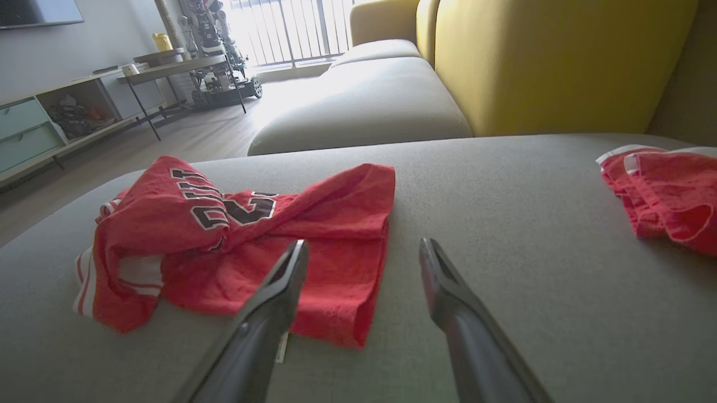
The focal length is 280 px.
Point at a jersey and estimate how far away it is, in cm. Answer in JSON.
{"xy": [252, 252], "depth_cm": 25.6}
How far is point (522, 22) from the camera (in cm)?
46.7
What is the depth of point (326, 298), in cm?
19.8
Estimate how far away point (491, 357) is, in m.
0.064
